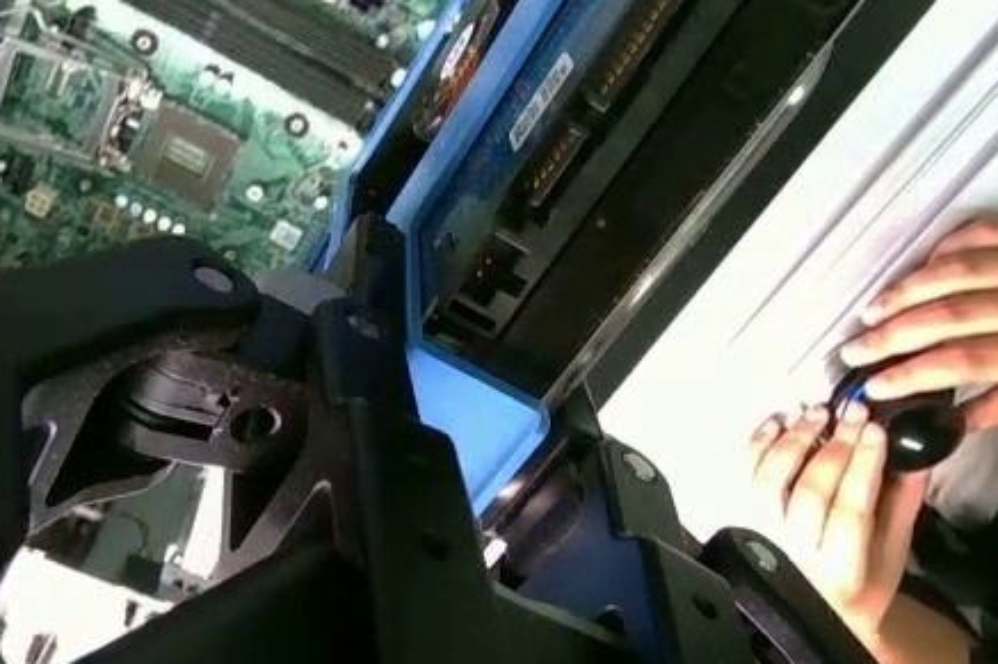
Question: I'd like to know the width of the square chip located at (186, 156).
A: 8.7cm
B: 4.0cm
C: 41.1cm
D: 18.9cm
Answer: B

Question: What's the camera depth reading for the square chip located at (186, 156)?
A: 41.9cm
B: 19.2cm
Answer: A

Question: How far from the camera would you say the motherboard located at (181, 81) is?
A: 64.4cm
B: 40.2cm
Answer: B

